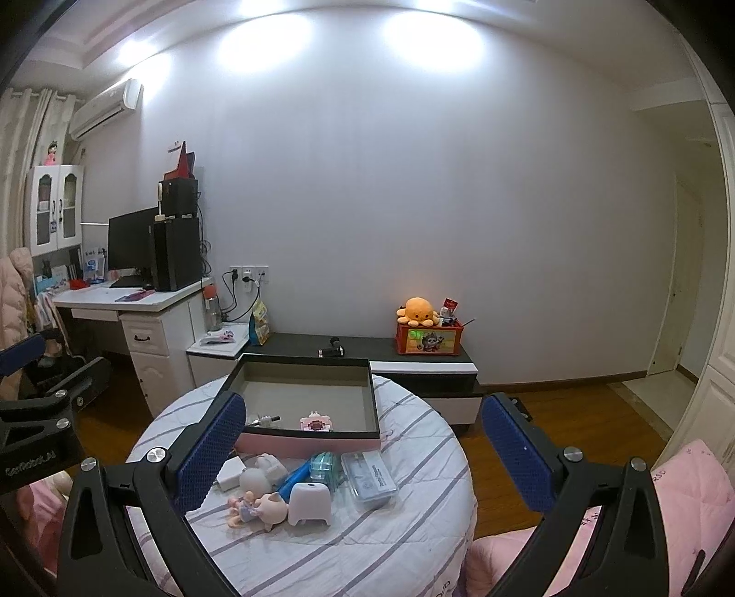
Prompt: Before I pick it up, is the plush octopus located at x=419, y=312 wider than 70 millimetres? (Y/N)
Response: Y

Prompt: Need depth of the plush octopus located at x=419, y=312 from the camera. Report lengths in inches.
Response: The depth is 54 inches.

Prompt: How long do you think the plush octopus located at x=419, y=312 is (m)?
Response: I'd put the plush octopus located at x=419, y=312 at 0.20 metres.

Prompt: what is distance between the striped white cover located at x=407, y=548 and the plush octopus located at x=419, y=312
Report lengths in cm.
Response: That's roughly 118 centimetres.

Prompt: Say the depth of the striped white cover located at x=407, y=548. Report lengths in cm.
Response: 25 centimetres, roughly.

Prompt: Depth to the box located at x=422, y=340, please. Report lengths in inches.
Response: It's about 55 inches away.

